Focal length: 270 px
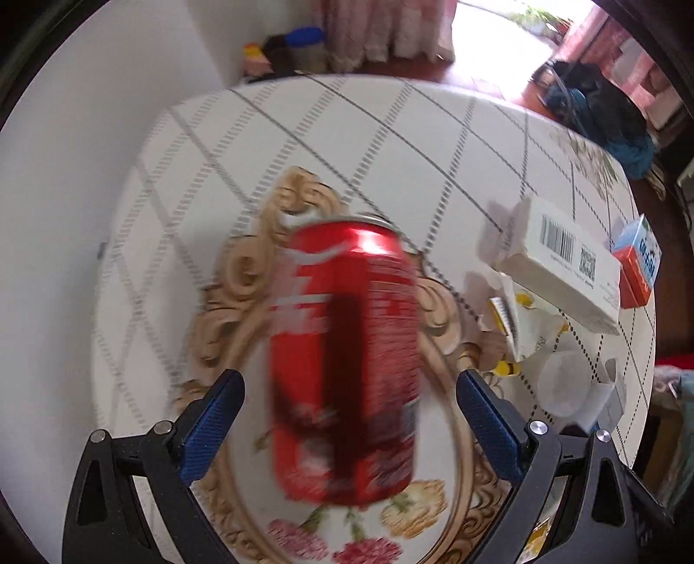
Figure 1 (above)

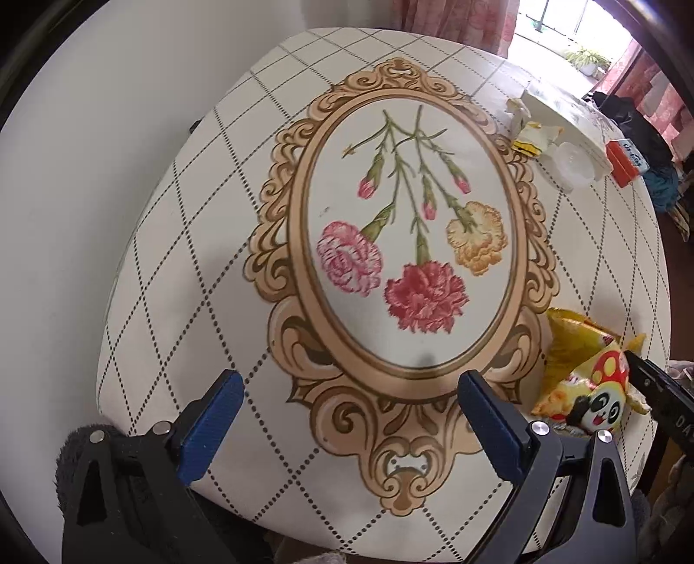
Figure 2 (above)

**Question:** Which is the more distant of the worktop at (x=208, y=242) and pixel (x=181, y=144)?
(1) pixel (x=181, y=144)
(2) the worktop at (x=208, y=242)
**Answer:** 1

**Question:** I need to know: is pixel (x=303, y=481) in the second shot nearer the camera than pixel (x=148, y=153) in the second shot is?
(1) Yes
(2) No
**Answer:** 1

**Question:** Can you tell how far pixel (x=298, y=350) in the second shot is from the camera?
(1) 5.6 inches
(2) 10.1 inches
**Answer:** 1

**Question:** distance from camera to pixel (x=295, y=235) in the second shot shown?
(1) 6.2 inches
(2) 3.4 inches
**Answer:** 1

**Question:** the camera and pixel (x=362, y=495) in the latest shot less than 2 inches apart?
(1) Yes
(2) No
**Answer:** 2

